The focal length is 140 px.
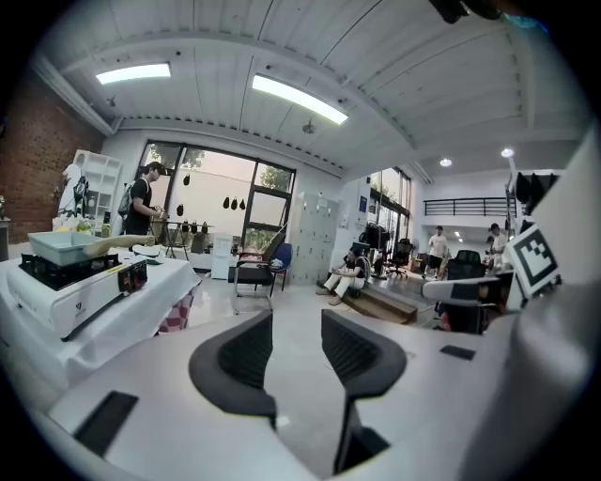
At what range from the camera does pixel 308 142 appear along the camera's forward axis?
259.8cm

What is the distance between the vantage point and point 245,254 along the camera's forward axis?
2.46m

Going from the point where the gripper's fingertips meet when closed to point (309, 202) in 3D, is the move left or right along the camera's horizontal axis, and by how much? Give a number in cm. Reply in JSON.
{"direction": "right", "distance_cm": 17.6}

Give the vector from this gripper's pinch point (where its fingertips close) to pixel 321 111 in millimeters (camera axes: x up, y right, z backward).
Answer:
(1650, 259, -1288)

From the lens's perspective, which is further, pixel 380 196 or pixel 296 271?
pixel 380 196

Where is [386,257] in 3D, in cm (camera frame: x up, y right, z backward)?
(-53.9, 261.8, -392.3)

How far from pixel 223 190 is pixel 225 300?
2.23 metres

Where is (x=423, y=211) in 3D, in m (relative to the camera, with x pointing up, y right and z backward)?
(1.338, 5.799, -5.434)

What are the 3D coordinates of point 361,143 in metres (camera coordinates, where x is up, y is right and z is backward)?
(1.847, 1.161, -2.285)

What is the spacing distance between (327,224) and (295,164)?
1582 millimetres

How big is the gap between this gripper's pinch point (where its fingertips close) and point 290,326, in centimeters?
159.7

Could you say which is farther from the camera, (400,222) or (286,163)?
(400,222)

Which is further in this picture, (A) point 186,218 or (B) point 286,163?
(B) point 286,163

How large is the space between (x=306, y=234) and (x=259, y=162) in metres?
1.97

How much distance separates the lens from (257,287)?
2.27 metres

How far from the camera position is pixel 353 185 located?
3.76 meters

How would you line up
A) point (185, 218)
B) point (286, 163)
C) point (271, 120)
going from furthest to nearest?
point (286, 163) → point (185, 218) → point (271, 120)

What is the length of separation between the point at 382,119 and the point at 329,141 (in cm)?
119.7

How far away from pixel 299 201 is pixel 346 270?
63.67 inches

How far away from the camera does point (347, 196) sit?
3714 mm

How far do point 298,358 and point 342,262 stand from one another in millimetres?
2267

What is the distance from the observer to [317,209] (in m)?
2.83

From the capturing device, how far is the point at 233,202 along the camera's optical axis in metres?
2.84

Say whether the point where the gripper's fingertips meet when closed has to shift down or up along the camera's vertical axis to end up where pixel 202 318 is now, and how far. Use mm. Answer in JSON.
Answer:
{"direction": "down", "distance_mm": 764}

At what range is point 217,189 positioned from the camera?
2.68 meters

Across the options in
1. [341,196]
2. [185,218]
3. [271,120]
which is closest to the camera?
[271,120]

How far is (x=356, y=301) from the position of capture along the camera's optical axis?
2105 mm
